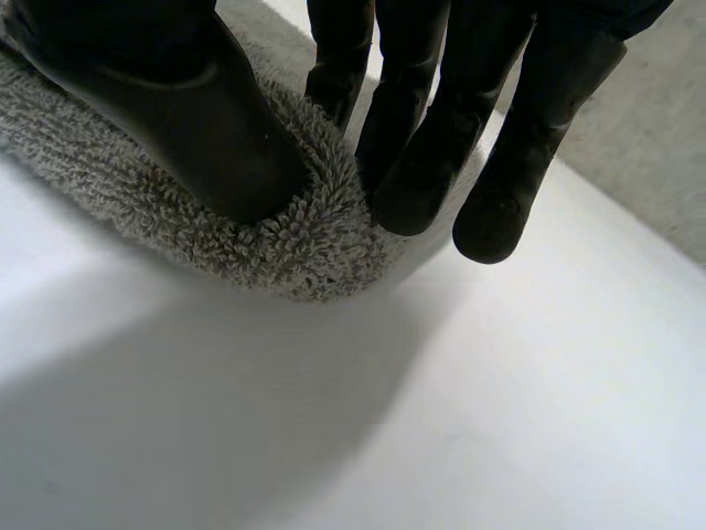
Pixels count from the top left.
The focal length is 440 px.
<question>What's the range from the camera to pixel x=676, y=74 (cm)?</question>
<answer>50.4 cm</answer>
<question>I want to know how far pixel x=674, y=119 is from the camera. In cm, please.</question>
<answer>51.7 cm</answer>
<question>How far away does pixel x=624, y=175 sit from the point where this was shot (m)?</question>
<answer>0.561 m</answer>
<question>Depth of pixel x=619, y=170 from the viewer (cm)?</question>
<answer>56.3 cm</answer>
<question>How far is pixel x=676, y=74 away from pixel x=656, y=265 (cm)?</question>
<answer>22.6 cm</answer>
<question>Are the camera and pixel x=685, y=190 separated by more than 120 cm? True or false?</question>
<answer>false</answer>
